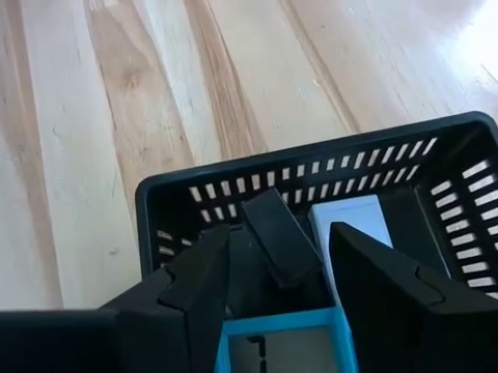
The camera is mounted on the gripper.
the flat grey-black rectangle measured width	1.6 cm
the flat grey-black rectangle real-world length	3.4 cm
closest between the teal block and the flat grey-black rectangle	the flat grey-black rectangle
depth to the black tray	15.9 cm
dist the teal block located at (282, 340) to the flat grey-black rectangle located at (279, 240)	5.4 cm
